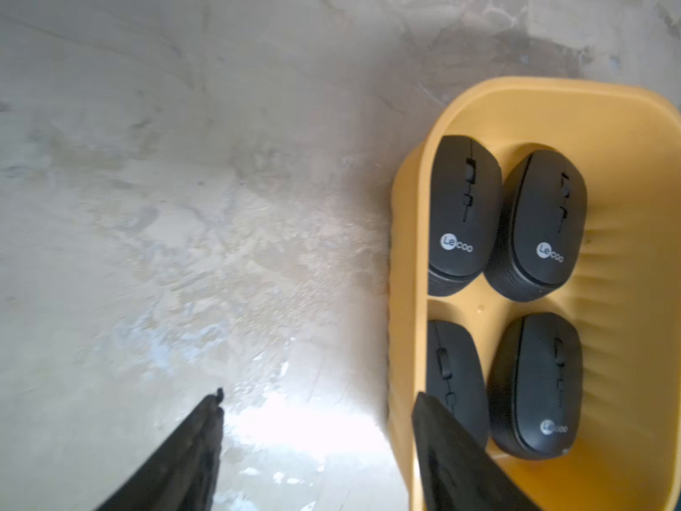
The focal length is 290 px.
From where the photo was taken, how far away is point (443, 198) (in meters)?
0.168

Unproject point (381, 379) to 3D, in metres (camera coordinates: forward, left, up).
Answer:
(0.204, -0.028, -0.081)

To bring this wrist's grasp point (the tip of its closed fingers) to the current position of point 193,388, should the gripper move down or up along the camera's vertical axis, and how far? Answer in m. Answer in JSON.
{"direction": "down", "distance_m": 0.031}

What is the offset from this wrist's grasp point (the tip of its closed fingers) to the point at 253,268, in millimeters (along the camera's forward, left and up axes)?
(85, 51, 41)

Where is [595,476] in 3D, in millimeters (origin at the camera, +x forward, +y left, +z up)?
(190, -158, -128)

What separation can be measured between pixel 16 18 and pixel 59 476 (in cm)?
24.8

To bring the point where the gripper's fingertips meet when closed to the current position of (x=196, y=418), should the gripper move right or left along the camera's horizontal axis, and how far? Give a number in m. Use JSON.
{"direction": "left", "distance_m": 0.035}

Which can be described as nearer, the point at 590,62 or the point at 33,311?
the point at 33,311

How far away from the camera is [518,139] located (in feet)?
0.614

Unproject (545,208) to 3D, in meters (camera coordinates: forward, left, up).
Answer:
(0.186, -0.128, 0.028)

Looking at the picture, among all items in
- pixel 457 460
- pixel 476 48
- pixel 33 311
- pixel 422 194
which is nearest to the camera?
pixel 457 460

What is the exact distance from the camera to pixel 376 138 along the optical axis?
0.617 ft

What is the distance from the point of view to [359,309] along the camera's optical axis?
0.646ft

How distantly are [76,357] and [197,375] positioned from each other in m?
0.070

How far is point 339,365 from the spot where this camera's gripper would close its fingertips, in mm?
104

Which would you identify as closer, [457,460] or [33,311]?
[457,460]

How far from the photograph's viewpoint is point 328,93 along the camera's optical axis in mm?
180

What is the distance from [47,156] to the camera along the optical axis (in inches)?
5.97

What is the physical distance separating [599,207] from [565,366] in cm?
10.3

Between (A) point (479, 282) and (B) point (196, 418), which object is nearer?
(B) point (196, 418)

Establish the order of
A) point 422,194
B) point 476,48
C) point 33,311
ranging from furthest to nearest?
1. point 476,48
2. point 33,311
3. point 422,194

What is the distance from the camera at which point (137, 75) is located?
15.7 cm

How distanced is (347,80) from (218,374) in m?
0.195

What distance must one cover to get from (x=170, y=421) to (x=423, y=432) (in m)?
0.165

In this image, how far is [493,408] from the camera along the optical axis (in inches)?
7.98

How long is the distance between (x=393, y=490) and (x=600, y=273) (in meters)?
0.202

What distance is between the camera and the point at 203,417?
0.259 feet
